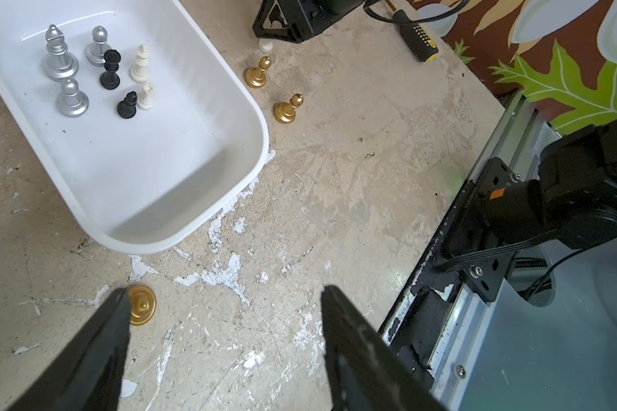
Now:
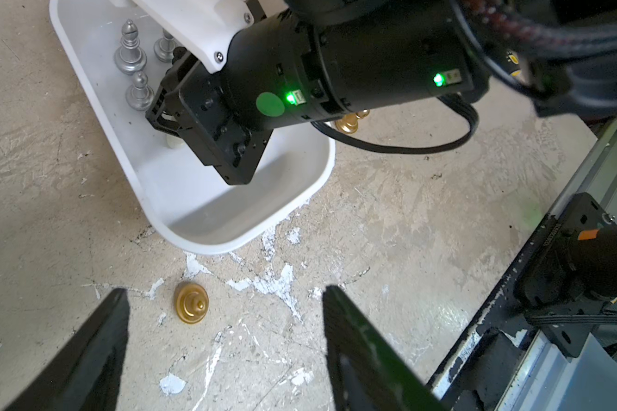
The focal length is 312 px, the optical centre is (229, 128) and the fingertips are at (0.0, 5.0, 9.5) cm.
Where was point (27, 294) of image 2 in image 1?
out of view
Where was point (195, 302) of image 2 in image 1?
[138, 303]
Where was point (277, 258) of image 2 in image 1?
[224, 250]
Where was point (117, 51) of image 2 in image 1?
[43, 59]
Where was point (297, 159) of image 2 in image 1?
[237, 151]
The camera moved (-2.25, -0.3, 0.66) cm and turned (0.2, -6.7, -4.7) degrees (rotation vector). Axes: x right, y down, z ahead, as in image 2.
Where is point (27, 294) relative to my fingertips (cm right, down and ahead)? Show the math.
Match in image 1: out of view, so can't triangulate
Depth by eye ≈ 21.8 cm
Right of the camera ≈ -14.2 cm
Down from the camera ≈ 10.9 cm
From the fingertips = (right, down, depth) - fingertips = (-14.2, 10.9, 21.8) - (0.0, 5.0, 9.5) = (-14.2, 5.9, 12.3) cm
Between the fingers? no
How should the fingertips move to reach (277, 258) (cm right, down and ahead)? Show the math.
Match in image 1: (224, 250)
Lens distortion: small
With the camera's turn undone = (224, 250) rotated by (-0.2, 6.7, 4.7) degrees = (250, 252)
Parallax in x = 250 - 277 = -27 px
Pixels from centre = 250 - 229 = 21 px
Depth = (focal length * move right - pixels from centre * move ahead) / parallax = (312 * (-2.25) - 21 * 0.66) / (-27) = (-702 - 13.86) / (-27) = -715.86 / (-27) = 26.5 cm
Right of the camera ≈ 4.1 cm
Down from the camera ≈ 10.4 cm
From the fingertips = (right, down, depth) - fingertips = (4.1, 10.4, 26.5) - (0.0, 5.0, 9.5) = (4.1, 5.4, 17.0) cm
Between the fingers? no
